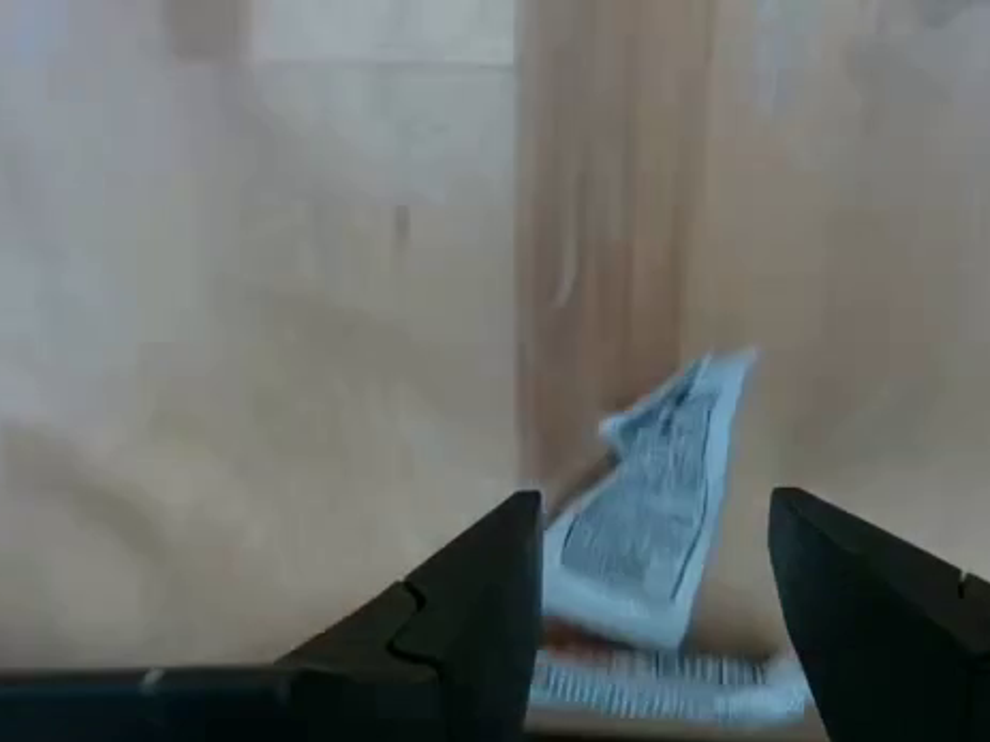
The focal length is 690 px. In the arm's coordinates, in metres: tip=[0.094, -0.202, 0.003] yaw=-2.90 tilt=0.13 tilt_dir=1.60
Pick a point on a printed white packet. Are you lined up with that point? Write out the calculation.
Printed white packet: at (651, 514)
Going straight down, the gripper lands at: (650, 503)
Offset right in the picture ≈ 0.000 m
Offset up in the picture ≈ -0.002 m
Picture right, in the arm's axes = (cos(yaw), sin(yaw)) = (cos(-2.90), sin(-2.90)) = (-0.971, -0.239)
Picture up, in the arm's axes = (-sin(yaw), cos(yaw)) = (0.239, -0.971)
Move = offset right · picture right + offset up · picture up = 0.000 · (-0.971, -0.239) + (-0.002) · (0.239, -0.971) = (0.000, 0.002) m
New position = tip + move = (0.094, -0.202) + (0.000, 0.002) = (0.094, -0.200) m
Distance to move = √(0.000² + 0.002²) = 0.002 m
Lined up (within 0.02 m)? 0.002 < 0.02, so yes
